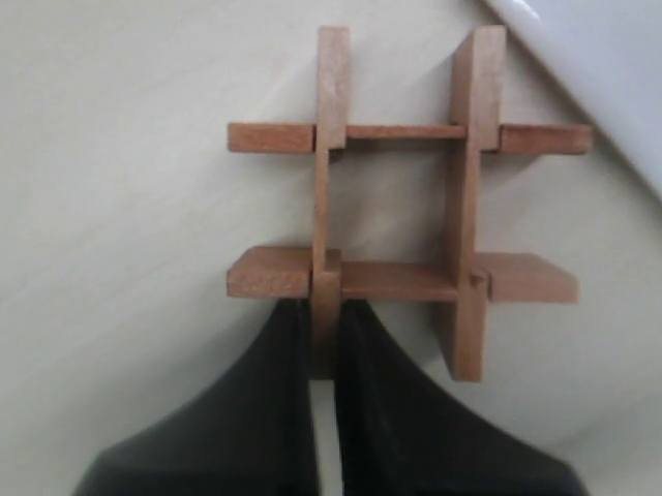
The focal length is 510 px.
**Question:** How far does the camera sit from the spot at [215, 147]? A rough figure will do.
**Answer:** I'd estimate 13 centimetres.

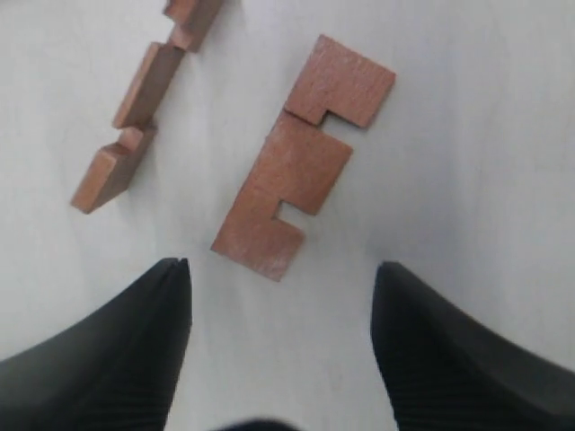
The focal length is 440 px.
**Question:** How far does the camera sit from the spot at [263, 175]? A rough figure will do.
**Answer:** I'd estimate 14 centimetres.

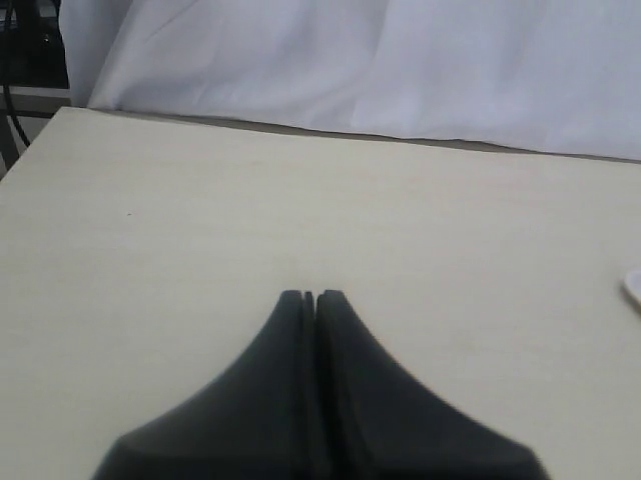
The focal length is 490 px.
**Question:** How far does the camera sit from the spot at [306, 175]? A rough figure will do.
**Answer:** I'd estimate 58 centimetres.

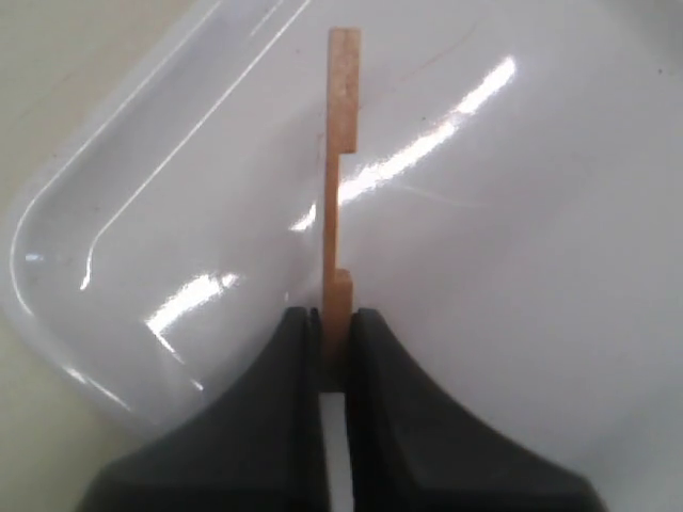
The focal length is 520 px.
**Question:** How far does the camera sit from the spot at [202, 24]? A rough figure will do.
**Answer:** I'd estimate 15 centimetres.

